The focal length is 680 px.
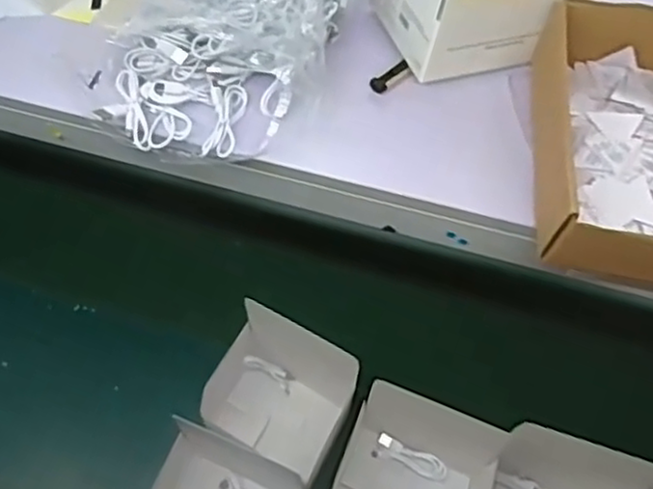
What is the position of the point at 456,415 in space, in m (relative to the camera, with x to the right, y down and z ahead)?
(0.149, 0.196, 0.875)

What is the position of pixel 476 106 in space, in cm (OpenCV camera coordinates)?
(12.8, -12.2, 59.6)

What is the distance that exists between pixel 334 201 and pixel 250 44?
0.500ft

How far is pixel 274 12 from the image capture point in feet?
1.775

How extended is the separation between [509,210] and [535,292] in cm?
22.4

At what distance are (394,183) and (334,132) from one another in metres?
0.070

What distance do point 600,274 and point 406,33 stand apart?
0.243 meters

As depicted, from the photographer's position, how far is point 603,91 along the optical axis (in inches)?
22.28

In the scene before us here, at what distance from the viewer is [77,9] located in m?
0.637

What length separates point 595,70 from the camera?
1.916 feet

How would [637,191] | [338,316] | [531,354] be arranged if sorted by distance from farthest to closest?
[338,316], [531,354], [637,191]

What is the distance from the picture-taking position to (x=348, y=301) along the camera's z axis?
0.911 metres

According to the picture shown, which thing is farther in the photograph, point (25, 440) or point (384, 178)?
point (25, 440)

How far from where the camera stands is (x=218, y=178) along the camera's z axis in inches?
22.27

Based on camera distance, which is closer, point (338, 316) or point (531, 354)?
point (531, 354)

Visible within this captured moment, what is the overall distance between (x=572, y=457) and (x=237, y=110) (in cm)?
56.8

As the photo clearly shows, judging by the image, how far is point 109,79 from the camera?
1.843 ft

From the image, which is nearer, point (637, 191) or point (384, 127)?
point (637, 191)

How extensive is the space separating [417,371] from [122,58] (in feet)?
1.710

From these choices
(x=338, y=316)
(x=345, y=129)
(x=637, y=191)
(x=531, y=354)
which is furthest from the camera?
(x=338, y=316)

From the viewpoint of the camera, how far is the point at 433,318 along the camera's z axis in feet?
2.829

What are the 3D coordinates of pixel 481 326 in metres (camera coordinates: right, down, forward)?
(0.176, 0.089, 0.841)

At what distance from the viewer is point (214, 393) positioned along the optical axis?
87.9 cm
